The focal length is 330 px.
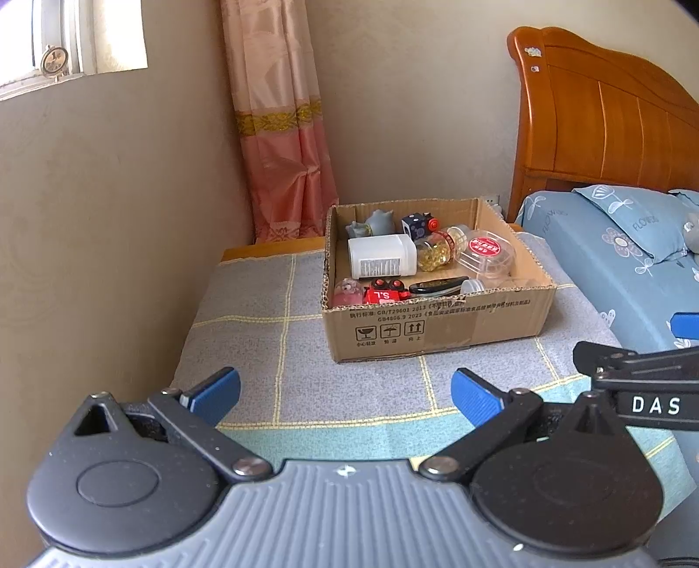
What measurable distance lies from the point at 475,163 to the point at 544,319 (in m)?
0.976

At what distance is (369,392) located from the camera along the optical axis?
0.313 meters

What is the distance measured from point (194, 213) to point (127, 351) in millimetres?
310

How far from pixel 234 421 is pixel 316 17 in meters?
1.137

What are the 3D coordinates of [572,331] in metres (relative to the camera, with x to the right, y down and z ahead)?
(0.291, 0.050, 0.341)

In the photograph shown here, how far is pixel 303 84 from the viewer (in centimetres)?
65.8

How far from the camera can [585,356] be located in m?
0.132

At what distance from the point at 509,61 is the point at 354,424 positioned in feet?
4.059

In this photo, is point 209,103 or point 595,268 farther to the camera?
point 595,268

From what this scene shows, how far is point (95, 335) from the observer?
279 mm

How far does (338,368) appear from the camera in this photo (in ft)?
1.109

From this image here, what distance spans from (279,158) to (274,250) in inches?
14.32

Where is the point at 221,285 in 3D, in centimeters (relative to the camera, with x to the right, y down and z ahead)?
(-18.8, -1.0, 46.6)

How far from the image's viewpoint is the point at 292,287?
451 mm

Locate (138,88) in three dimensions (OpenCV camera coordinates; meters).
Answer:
(-0.304, -0.298, 0.333)

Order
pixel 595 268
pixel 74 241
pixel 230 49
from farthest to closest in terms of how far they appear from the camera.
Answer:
pixel 595 268 → pixel 230 49 → pixel 74 241

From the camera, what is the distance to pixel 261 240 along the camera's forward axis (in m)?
0.881

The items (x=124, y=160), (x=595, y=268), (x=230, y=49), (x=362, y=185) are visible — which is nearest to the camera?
(x=124, y=160)

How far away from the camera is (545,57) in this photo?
73.1 cm

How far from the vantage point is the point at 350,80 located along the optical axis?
921mm

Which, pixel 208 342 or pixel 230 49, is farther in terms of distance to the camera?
pixel 230 49

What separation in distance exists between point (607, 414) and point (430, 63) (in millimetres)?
1167

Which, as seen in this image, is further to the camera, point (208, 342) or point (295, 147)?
point (295, 147)
